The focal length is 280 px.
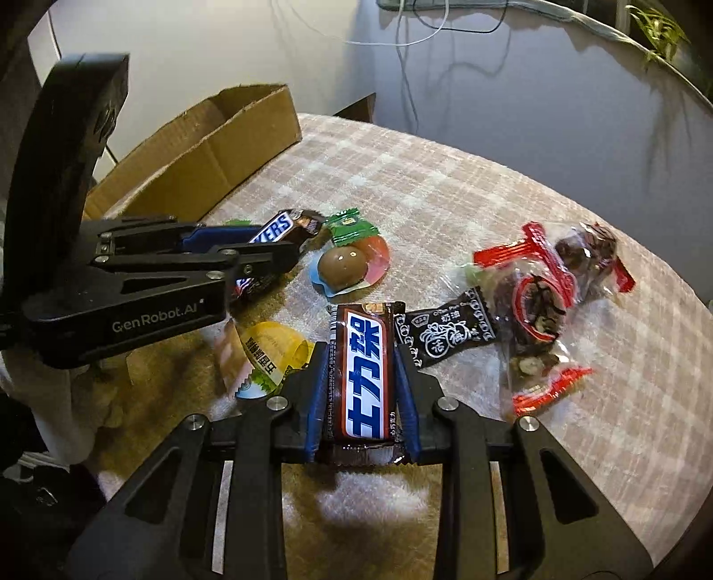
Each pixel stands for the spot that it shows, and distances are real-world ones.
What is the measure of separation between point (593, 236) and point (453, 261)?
9.2 cm

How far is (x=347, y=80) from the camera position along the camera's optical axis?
0.54 m

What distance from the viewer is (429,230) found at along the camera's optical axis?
6.76 inches

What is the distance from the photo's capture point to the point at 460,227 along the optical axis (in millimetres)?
170

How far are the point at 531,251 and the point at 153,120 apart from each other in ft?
1.58

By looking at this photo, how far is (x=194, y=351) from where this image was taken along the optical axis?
14.4 centimetres

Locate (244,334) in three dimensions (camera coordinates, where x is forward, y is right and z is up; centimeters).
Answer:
(13.5, -6.0, -2.8)

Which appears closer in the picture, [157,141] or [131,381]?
[131,381]

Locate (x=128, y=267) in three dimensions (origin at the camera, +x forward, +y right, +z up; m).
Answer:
(0.080, -0.090, 0.006)

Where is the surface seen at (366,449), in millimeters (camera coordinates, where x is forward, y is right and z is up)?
(91, 3, -64)

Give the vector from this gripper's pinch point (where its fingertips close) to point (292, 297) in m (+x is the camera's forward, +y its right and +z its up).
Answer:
(0.029, -0.040, 0.027)

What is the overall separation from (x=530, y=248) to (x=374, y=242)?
0.297ft

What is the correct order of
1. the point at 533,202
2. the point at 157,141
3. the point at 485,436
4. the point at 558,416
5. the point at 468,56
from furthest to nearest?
the point at 468,56 → the point at 157,141 → the point at 533,202 → the point at 558,416 → the point at 485,436

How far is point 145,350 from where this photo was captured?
0.15 metres

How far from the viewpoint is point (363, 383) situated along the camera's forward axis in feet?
0.34

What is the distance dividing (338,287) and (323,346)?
44 millimetres

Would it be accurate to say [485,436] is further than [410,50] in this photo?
No

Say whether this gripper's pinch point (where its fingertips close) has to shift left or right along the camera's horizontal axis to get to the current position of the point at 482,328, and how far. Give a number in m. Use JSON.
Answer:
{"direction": "right", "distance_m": 0.061}

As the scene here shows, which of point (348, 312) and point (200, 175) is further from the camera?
point (200, 175)

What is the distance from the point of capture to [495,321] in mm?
126

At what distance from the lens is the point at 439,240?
0.546ft

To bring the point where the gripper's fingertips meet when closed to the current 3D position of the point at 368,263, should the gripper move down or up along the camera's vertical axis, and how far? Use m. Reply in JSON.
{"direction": "up", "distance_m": 0.047}

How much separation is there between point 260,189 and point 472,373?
0.704ft

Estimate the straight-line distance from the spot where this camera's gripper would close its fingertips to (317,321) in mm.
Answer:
34

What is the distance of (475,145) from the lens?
1.915ft

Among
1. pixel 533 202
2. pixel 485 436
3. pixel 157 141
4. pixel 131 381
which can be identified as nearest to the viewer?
pixel 485 436

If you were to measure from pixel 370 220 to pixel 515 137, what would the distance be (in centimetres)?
55.0
